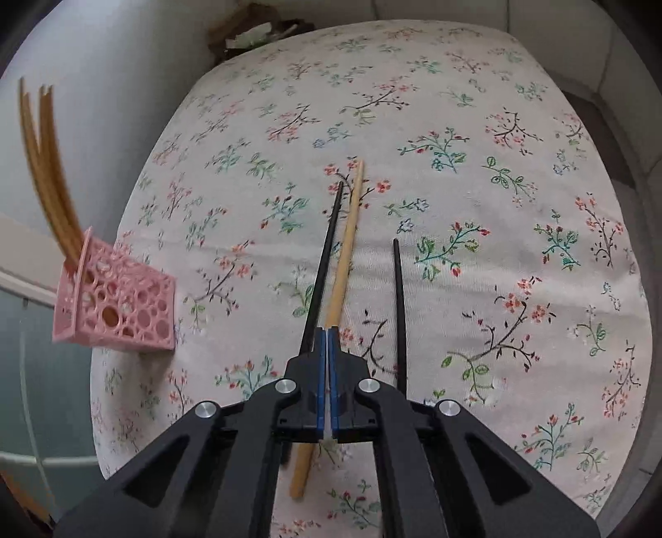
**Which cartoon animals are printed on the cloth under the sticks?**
None; it has a floral print.

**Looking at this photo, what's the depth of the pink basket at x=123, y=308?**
~5.6in

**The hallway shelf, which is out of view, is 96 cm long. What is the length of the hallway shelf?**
The hallway shelf is 96 cm long.

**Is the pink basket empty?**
No, it has brown sticks standing in it.

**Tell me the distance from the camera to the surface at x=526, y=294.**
~4.6in

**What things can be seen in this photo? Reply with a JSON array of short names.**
["floral cloth", "pink basket", "black sticks", "light wooden stick", "brown sticks", "black gripper"]

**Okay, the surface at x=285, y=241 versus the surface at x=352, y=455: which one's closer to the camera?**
The surface at x=352, y=455

